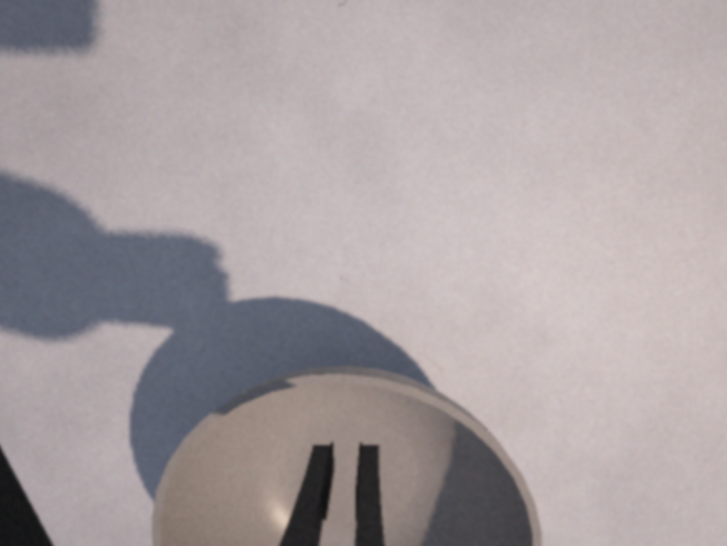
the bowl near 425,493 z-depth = 0.210 m
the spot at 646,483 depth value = 0.206 m
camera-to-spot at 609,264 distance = 0.187 m
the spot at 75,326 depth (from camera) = 0.211 m
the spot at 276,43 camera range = 0.179 m
